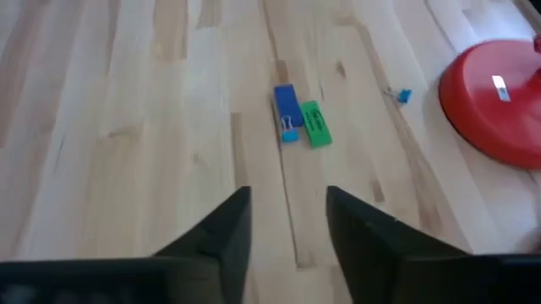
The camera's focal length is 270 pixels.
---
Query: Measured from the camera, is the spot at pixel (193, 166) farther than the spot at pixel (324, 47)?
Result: no
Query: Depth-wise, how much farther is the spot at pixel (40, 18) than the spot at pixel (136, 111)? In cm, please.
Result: 5.9 cm
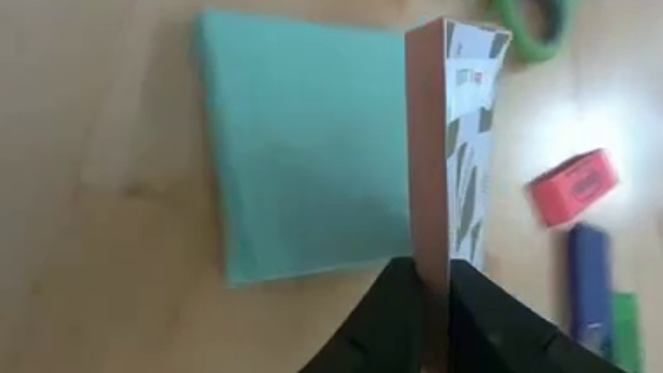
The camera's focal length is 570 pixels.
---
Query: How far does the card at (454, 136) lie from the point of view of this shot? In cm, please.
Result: 10.3 cm
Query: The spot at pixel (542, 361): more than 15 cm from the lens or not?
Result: no
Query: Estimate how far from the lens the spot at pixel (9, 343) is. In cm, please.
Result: 12.7 cm
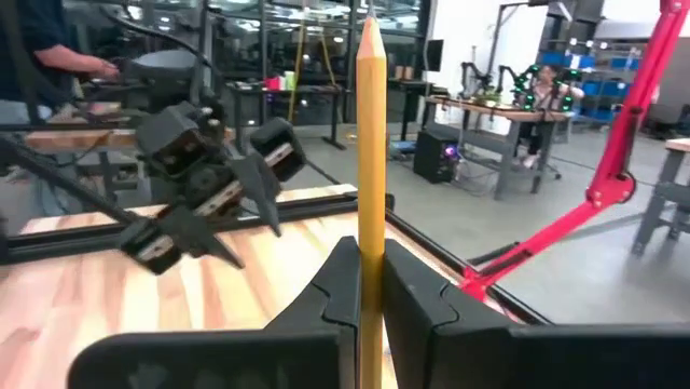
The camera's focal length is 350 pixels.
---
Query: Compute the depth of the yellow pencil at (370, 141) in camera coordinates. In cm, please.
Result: 8.9 cm
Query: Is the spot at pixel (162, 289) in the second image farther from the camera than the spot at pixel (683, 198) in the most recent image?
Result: no
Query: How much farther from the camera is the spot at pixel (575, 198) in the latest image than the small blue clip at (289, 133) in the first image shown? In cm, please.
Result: 322.4 cm
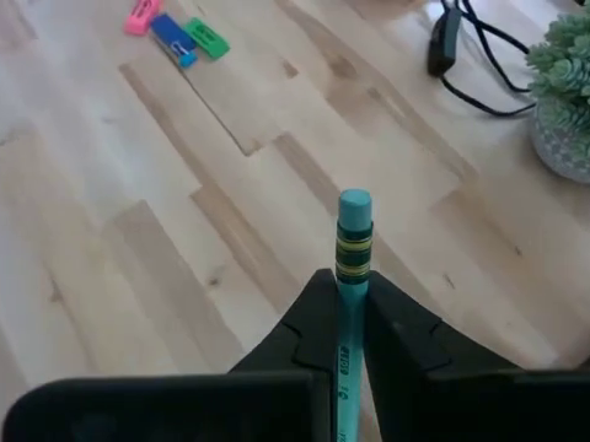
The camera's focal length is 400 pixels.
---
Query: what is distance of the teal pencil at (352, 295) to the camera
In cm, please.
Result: 9.5 cm
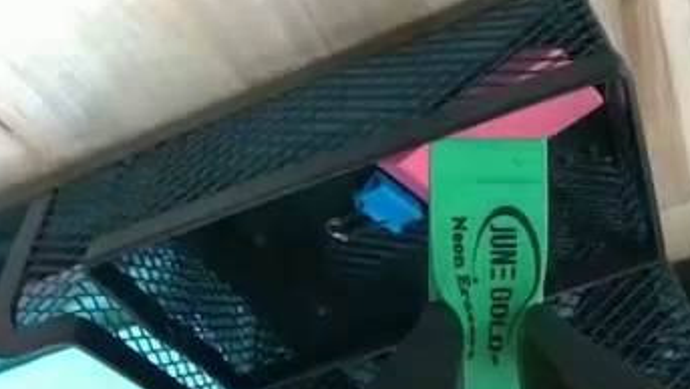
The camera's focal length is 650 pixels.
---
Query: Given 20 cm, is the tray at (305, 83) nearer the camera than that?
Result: yes
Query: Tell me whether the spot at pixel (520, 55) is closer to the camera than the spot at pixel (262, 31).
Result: yes
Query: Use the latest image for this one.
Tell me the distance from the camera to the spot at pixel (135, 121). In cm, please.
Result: 15.2 cm
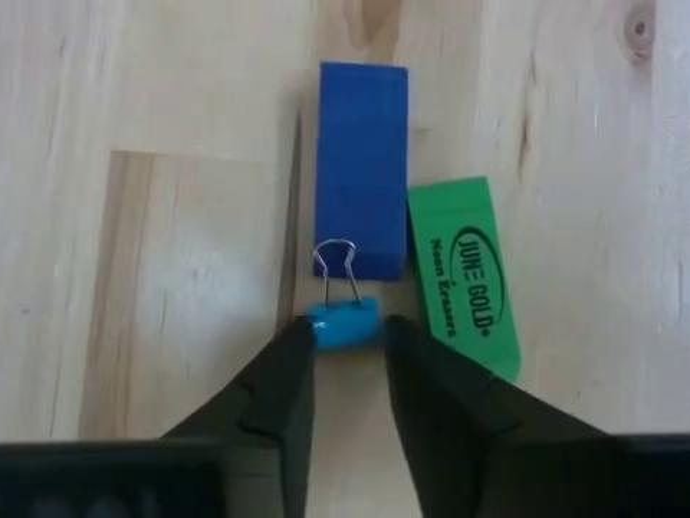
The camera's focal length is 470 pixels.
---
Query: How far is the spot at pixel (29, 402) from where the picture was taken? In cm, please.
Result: 9.7 cm
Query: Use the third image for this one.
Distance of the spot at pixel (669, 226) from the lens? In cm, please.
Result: 261.7 cm
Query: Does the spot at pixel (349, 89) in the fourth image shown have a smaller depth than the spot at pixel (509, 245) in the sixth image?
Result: no
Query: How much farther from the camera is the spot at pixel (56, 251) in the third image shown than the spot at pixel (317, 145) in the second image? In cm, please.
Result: 43.3 cm
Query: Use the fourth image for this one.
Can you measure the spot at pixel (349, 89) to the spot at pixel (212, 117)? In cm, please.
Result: 12.5 cm
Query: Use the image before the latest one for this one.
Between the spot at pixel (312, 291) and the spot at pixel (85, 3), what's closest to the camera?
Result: the spot at pixel (85, 3)
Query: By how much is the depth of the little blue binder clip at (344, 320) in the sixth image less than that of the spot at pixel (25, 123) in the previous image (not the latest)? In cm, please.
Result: 5.3 cm
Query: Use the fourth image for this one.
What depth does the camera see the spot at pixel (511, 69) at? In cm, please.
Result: 35.2 cm
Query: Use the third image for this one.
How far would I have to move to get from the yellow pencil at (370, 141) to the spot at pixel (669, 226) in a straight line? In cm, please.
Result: 353.0 cm
